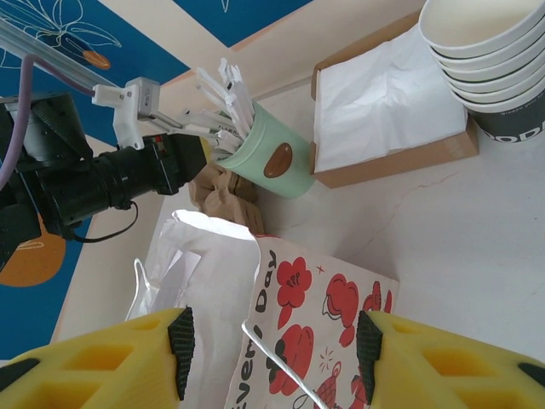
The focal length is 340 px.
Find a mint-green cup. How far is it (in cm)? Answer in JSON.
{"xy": [273, 157], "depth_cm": 48.3}
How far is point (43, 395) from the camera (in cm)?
5.6
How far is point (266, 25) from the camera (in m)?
0.565
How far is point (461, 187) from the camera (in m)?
0.395
